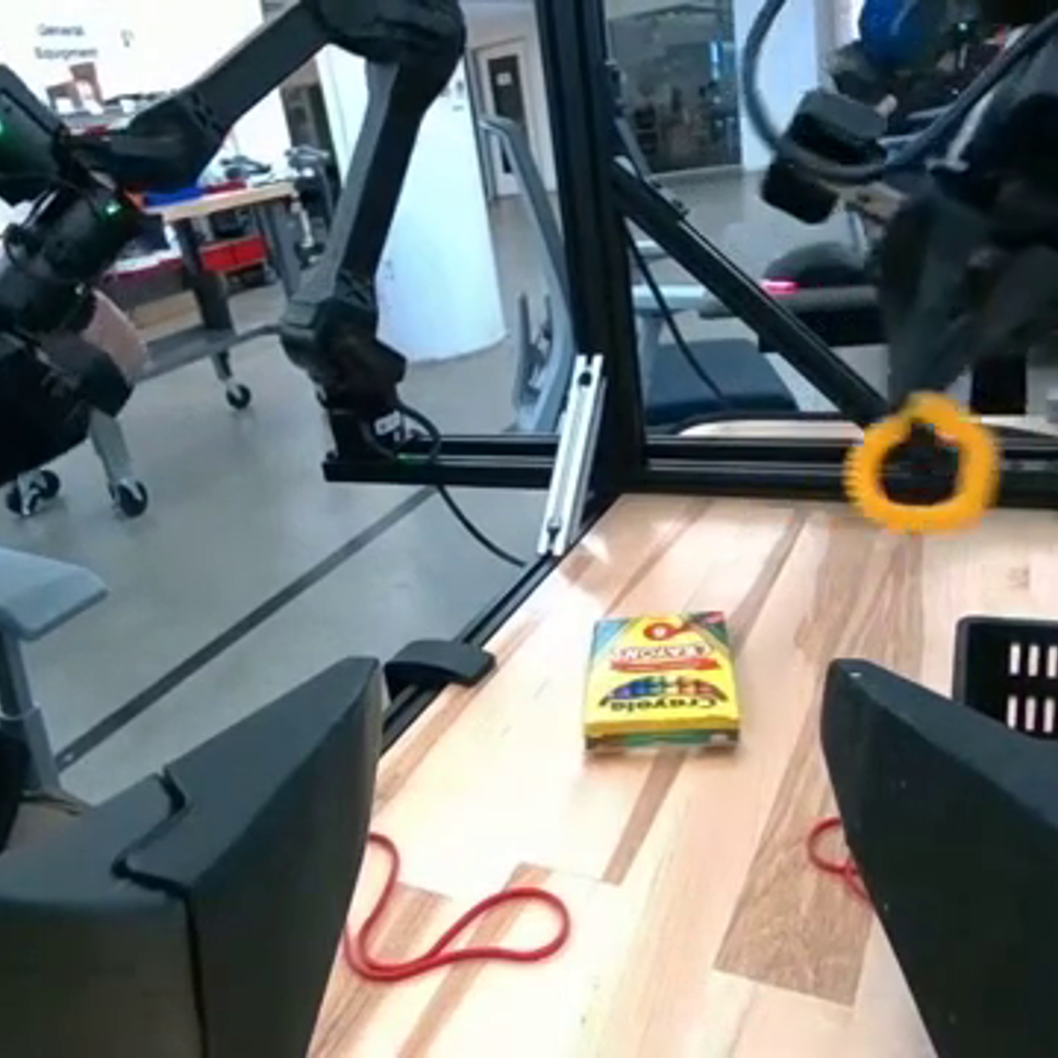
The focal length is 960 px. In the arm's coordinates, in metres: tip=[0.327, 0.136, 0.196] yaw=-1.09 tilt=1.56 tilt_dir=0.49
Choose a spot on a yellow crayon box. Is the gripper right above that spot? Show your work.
Yellow crayon box: pixel (659, 695)
Where the gripper would land: below the image
Gap right in the image ≈ 0.030 m
Gap up in the image ≈ 0.305 m
Image right, in the arm's axes = (cos(yaw), sin(yaw)) = (cos(-1.09), sin(-1.09)) = (0.462, -0.887)
Image up, in the arm's axes = (-sin(yaw), cos(yaw)) = (0.887, 0.462)
Move = gap right · image right + gap up · image up = 0.030 · (0.462, -0.887) + 0.305 · (0.887, 0.462) = (0.284, 0.114) m
Goal = tip + move = (0.327, 0.136) + (0.284, 0.114) = (0.611, 0.250) m
Distance to move = √(0.284² + 0.114²) = 0.306 m
Lined up (within 0.02 m)? 0.306 ≥ 0.02, so no
